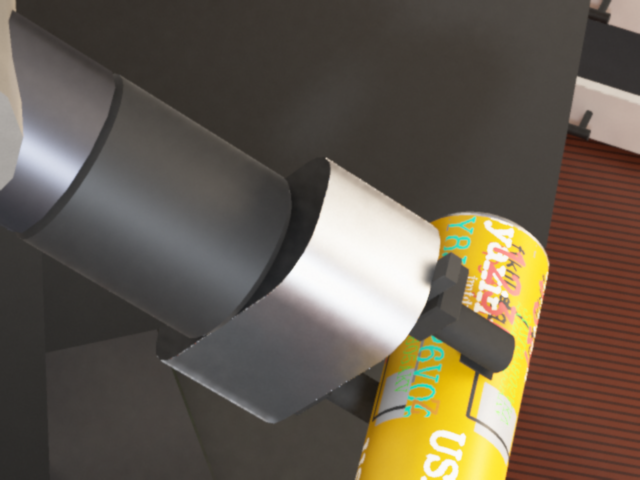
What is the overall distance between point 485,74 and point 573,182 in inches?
53.60

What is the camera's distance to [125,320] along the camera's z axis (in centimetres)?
122.1

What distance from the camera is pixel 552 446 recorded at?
229.4 centimetres

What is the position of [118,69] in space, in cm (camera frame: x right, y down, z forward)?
(-8.8, -7.4, 109.7)

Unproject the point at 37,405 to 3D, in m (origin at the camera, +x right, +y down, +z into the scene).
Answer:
(-0.135, 0.079, 1.204)

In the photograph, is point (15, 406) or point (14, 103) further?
point (15, 406)

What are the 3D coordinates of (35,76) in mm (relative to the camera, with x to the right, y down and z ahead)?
(-95, -55, 844)

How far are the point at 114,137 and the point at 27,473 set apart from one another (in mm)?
420

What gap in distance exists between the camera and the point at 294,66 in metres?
1.131

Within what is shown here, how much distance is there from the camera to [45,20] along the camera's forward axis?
1063 millimetres

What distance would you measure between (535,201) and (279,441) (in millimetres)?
184

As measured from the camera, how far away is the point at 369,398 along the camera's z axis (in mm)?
955

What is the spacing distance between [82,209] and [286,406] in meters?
0.121

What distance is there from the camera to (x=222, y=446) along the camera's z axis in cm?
129.6

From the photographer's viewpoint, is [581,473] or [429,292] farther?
[581,473]

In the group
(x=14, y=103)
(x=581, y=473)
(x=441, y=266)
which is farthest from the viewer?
(x=581, y=473)

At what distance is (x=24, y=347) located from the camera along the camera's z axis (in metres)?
1.170

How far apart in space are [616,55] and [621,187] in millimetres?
178

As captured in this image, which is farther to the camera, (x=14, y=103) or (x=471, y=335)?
(x=471, y=335)

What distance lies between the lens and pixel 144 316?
1.223m

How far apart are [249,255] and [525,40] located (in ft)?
1.090

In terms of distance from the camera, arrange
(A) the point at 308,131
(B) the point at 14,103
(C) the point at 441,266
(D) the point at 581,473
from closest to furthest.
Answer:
(B) the point at 14,103, (C) the point at 441,266, (A) the point at 308,131, (D) the point at 581,473

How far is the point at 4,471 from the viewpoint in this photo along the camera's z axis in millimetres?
1232
